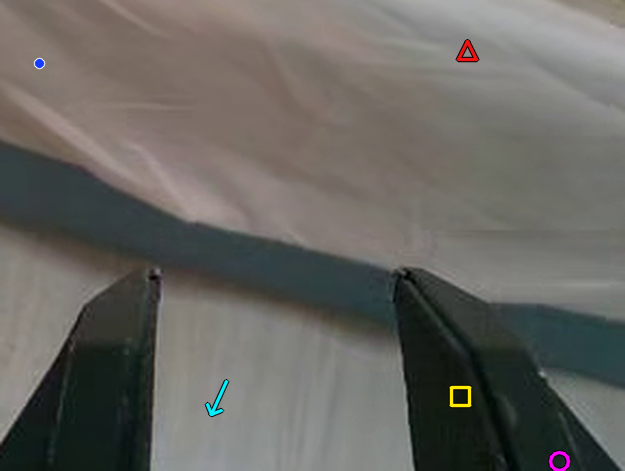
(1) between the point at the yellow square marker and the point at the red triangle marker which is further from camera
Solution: The point at the red triangle marker.
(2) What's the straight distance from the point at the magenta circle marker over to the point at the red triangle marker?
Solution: 40.4 cm.
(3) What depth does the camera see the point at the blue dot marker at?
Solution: 50.8 cm.
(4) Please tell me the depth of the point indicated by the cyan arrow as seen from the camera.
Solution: 73.4 cm.
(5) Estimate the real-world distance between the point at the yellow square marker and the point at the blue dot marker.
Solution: 47.1 cm.
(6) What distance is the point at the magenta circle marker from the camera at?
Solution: 7.9 cm.
